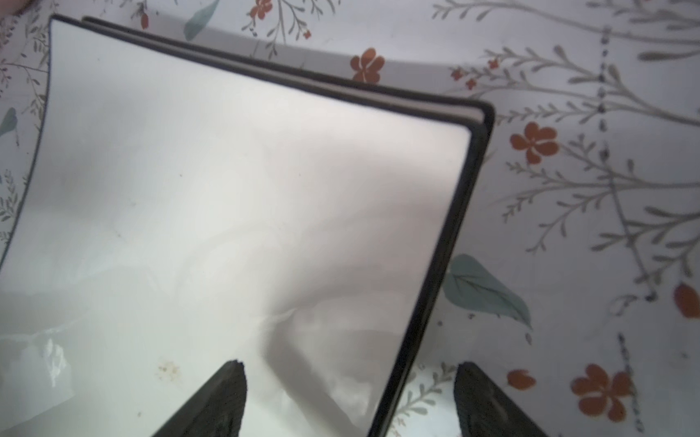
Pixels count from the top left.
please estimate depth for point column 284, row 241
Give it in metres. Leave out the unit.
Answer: 0.110
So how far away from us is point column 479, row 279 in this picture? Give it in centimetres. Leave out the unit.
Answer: 10.3
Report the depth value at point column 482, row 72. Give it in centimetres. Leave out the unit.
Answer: 10.8
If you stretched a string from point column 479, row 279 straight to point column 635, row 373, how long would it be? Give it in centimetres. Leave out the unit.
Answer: 5.2
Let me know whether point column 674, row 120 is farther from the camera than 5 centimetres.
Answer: Yes
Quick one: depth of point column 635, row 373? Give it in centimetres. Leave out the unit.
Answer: 8.7
